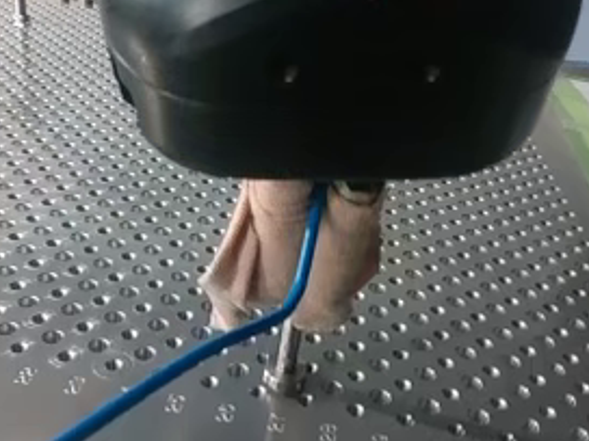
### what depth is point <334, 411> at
260 millimeters.

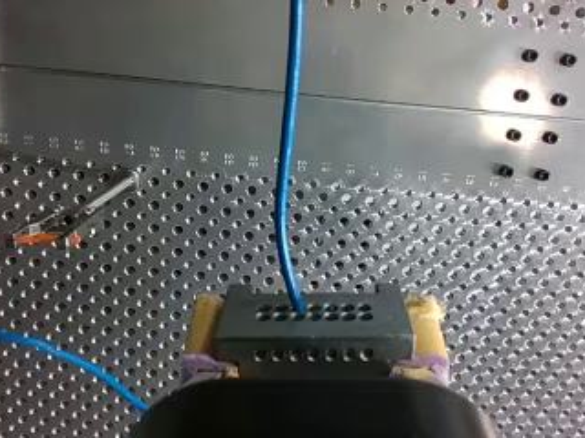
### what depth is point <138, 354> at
502 millimeters.

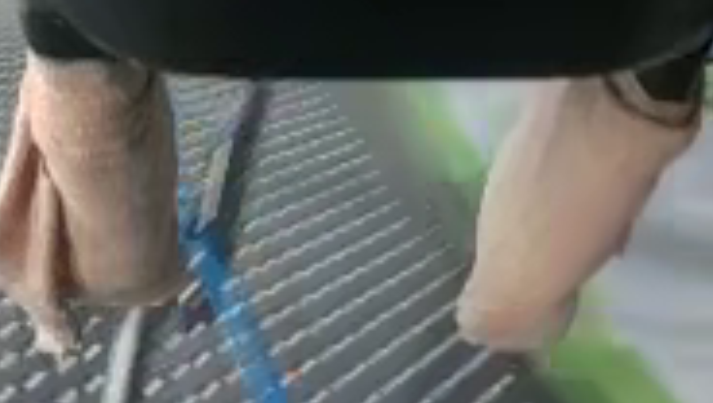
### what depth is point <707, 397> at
490 millimeters.

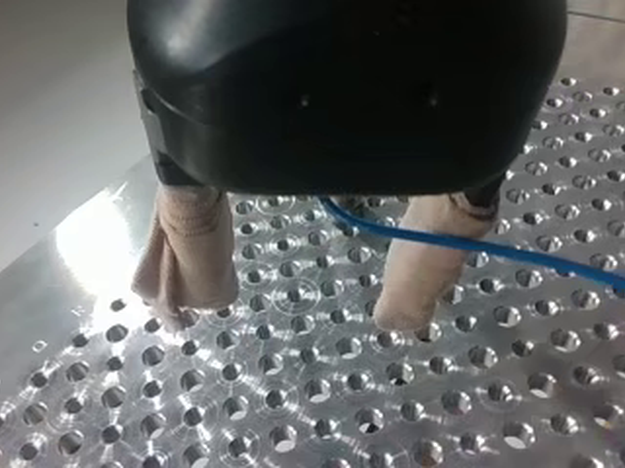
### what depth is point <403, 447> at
183 millimeters.

